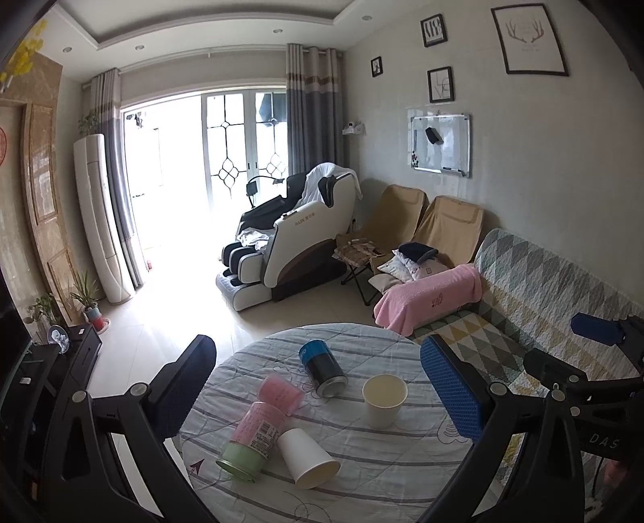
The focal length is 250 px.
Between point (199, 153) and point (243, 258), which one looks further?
point (199, 153)

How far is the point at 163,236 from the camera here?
2.764 metres

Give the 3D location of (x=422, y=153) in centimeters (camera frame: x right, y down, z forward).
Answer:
(83.4, -87.8, 169.2)

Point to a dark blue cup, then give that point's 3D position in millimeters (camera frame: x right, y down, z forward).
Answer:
(322,368), at (12, 197, 441)

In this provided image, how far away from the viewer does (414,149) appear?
5.737 ft

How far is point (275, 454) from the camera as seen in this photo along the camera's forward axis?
31.9cm

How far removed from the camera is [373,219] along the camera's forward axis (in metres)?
2.282

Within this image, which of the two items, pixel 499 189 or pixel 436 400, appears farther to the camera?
pixel 499 189

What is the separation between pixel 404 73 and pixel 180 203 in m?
2.863

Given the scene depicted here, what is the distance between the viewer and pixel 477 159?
1240mm

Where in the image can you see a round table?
[403, 475]

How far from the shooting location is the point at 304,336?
1.984ft

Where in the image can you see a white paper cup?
[384, 400]

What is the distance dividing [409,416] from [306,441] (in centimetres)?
20.2

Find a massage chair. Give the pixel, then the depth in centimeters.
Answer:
(298, 237), 191.3 centimeters

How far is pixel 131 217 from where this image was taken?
7.194ft

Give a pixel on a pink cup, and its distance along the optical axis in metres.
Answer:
(280, 394), 0.390 metres

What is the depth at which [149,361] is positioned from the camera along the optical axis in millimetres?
1352

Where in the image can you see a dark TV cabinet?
[48,362]

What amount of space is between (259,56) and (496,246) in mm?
2916

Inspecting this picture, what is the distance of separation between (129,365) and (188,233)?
1962mm

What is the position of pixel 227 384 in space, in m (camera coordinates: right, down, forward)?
(-0.188, 0.254, 0.459)

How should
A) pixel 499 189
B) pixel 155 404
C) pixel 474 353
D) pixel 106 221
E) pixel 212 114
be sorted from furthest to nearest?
pixel 212 114, pixel 106 221, pixel 499 189, pixel 474 353, pixel 155 404
